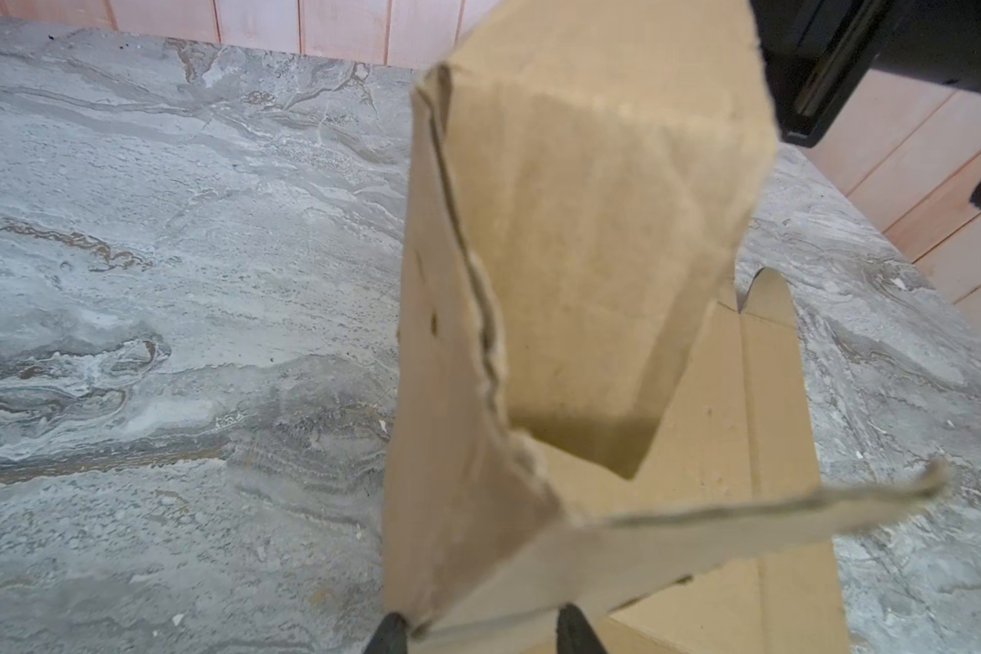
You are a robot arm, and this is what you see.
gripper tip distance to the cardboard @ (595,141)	0.09 meters
